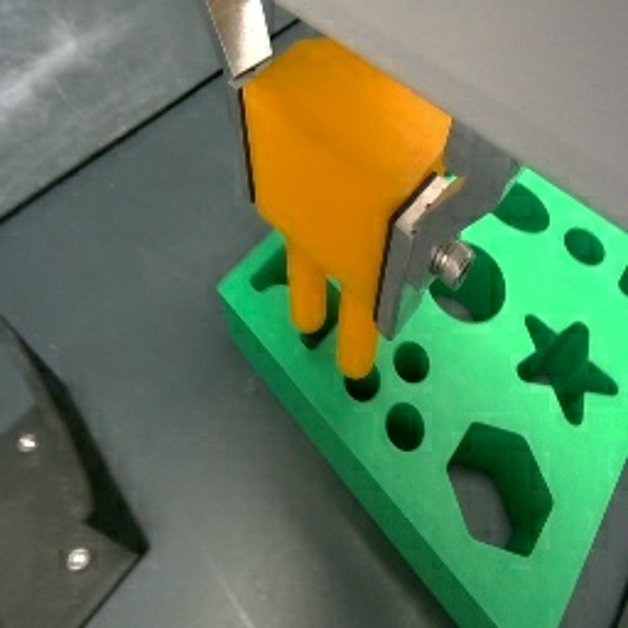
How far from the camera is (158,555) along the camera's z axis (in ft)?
0.771

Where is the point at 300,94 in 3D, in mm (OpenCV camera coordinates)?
(-2, -59, 136)

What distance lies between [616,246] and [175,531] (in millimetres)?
332

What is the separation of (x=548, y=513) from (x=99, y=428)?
283 mm

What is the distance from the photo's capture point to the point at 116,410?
27.7 centimetres

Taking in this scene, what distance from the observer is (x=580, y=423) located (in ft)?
0.702

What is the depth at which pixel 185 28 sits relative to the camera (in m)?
0.434

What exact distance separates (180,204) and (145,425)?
0.167m

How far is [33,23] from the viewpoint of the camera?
1.208 feet

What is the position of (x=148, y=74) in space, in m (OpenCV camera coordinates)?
(-0.174, -0.197, 0.416)

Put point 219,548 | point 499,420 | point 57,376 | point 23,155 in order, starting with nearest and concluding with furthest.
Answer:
point 499,420 < point 219,548 < point 57,376 < point 23,155

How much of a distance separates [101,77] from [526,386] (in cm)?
44.1

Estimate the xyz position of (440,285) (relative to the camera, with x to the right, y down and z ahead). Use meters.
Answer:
(0.106, -0.017, 0.304)

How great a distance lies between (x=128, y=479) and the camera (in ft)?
0.838

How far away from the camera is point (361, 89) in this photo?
0.136 meters

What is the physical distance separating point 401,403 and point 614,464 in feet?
0.370

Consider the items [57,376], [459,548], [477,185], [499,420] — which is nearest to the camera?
[477,185]

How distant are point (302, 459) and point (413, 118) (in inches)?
7.21

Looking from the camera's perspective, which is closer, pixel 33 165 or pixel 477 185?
pixel 477 185

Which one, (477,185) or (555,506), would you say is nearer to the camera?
(477,185)

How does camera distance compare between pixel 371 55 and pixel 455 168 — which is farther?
pixel 455 168

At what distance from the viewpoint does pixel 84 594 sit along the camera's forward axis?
0.221 m

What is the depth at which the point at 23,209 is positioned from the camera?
1.211 ft
